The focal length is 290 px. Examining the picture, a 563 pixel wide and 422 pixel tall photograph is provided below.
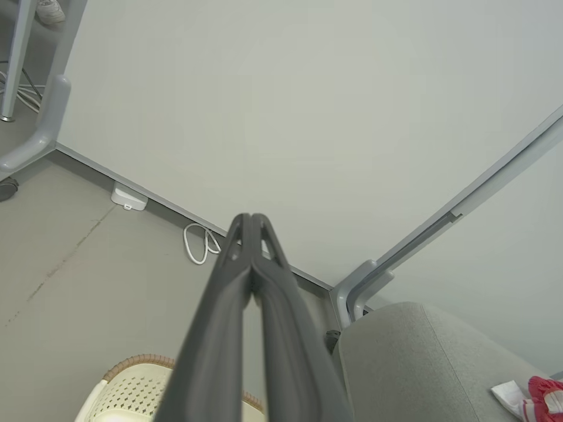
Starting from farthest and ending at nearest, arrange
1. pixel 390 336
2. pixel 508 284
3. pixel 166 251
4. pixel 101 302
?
pixel 508 284 > pixel 166 251 > pixel 390 336 > pixel 101 302

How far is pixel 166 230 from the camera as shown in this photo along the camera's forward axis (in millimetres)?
812

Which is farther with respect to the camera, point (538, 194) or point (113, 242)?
point (538, 194)

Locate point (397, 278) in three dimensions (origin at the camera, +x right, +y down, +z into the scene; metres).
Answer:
(0.383, 0.221, 0.982)

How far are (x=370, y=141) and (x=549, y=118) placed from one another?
42.3 cm

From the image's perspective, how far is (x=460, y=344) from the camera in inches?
23.06

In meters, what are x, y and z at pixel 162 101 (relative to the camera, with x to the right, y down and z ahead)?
(-0.273, -0.254, 0.635)

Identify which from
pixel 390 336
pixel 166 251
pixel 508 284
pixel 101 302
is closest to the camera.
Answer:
pixel 101 302

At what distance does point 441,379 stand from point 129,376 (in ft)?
1.684

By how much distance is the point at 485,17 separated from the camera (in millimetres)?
572

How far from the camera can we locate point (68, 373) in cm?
44.5

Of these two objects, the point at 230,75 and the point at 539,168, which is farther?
the point at 539,168

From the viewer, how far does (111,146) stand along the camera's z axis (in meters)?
0.690

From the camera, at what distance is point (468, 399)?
48.5 centimetres

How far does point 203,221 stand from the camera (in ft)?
2.685

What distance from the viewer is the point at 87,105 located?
0.632m

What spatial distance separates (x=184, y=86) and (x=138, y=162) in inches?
9.33

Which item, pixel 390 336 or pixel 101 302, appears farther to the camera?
pixel 390 336

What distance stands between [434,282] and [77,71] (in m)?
1.183

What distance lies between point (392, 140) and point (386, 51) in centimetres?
20.3

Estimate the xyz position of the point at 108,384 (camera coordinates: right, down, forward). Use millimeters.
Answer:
(-220, 223, 350)

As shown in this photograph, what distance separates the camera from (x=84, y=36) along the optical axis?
0.553 meters

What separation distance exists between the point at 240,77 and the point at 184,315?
21.91 inches
